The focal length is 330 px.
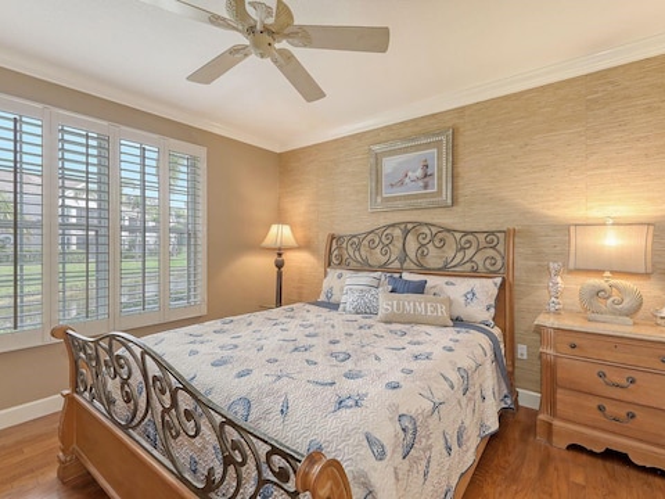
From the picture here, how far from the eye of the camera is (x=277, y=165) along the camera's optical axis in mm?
4512

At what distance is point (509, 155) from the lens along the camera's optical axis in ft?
8.55

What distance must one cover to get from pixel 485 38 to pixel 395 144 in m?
1.31

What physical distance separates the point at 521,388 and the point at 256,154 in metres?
3.83

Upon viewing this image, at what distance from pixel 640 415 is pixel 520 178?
177 centimetres

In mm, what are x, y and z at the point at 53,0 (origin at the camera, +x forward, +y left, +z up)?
(2049, 1569, 1420)

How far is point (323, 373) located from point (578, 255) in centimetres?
189

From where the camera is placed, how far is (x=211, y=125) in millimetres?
3791

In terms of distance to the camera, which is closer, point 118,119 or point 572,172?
point 572,172

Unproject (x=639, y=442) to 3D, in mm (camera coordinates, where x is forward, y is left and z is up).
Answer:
(1711, -1779, -1117)

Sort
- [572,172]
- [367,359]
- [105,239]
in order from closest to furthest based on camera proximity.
[367,359] < [572,172] < [105,239]

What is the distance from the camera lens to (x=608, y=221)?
204cm

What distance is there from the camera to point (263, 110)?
3430 millimetres

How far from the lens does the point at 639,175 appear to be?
2.03 metres

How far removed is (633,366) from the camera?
1.73 meters

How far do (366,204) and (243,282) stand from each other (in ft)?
5.90

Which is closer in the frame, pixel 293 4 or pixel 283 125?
pixel 293 4

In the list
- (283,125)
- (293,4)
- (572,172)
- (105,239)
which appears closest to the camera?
(293,4)

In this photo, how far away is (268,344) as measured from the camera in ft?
6.33

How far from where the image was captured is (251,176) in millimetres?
4208

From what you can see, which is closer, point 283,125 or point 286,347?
point 286,347

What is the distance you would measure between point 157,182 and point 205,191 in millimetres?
479

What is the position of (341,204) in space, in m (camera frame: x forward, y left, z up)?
(3.82, -0.13, 0.53)
